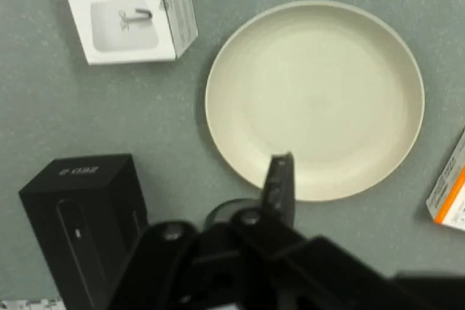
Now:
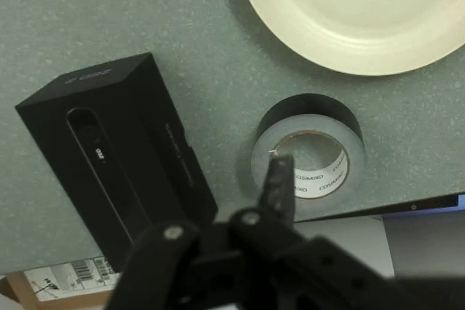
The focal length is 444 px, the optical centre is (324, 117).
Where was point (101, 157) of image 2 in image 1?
[79, 235]
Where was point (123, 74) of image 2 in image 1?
[107, 179]
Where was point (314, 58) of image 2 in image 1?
[256, 181]
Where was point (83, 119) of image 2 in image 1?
[70, 207]
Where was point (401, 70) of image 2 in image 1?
[322, 198]
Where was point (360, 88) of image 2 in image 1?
hidden
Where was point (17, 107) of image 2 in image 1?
[19, 193]
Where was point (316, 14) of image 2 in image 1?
[263, 147]
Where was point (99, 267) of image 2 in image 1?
[49, 294]
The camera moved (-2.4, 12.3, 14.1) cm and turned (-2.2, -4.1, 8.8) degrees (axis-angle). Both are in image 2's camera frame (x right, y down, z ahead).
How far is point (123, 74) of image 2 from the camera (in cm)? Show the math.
Same point in image 1: (107, 179)
Lens distortion: small
Without the rotation = (107, 179) rotated by (2.2, 4.1, -8.8) degrees = (156, 189)
Disparity in y = 189 - 74 = 115 px
Pixels from centre = 189 - 117 = 72 px
Depth = (focal length · move down - pixels from centre · move ahead) / disparity = (444 · 12.3 - 72 · 14.1) / 115 = (5461.2 - 1015.2) / 115 = 4446 / 115 = 38.7 cm
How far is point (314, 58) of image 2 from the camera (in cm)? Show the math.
Same point in image 1: (256, 181)
Lens distortion: small
Without the rotation = (256, 181) rotated by (2.2, 4.1, -8.8) degrees = (297, 170)
Disparity in y = 170 - 58 = 112 px
Pixels from centre = 170 - 117 = 53 px
Depth = (focal length · move down - pixels from centre · move ahead) / disparity = (444 · 12.3 - 53 · 14.1) / 112 = (5461.2 - 747.3) / 112 = 4713.9 / 112 = 42.1 cm
